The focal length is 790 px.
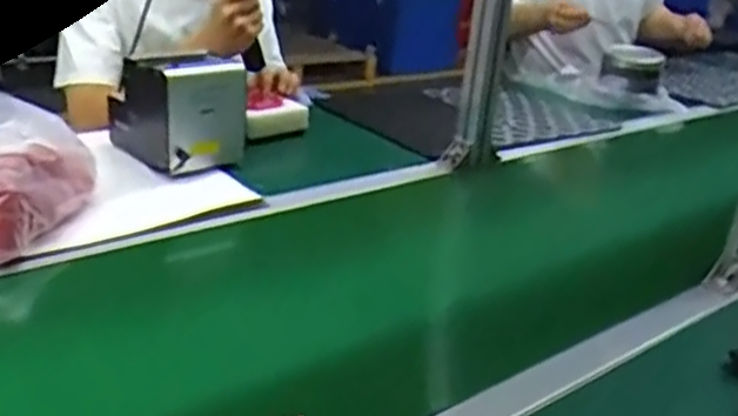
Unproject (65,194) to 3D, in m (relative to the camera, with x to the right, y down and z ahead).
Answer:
(-0.350, -0.016, 0.907)

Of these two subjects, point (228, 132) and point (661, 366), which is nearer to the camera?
point (661, 366)

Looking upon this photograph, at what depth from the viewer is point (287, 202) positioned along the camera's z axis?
1066 mm

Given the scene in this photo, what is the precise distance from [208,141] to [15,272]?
34.5cm

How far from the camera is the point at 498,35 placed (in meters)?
1.10

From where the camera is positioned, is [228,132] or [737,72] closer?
[228,132]

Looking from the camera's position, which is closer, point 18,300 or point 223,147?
point 18,300

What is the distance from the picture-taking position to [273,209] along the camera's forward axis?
42.31 inches

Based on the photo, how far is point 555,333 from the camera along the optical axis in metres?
1.33

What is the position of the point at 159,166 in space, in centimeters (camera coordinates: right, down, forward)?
(-28.8, -5.7, 108.3)

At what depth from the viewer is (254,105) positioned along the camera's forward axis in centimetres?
130.1

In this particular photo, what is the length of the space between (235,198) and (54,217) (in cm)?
25.1

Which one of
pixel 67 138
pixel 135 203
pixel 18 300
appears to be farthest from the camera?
pixel 135 203

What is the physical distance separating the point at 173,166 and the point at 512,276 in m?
0.60

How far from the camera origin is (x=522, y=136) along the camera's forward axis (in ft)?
4.51

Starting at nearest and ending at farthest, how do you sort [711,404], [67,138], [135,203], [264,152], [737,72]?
[711,404]
[67,138]
[135,203]
[264,152]
[737,72]

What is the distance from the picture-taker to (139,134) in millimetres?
1126

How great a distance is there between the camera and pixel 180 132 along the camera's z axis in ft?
3.48

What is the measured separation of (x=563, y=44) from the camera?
6.974ft

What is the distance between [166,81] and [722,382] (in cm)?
73.8

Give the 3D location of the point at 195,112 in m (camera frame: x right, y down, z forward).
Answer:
(-0.235, -0.130, 1.070)

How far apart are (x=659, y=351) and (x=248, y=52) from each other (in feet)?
2.57

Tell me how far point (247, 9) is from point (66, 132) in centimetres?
36.5
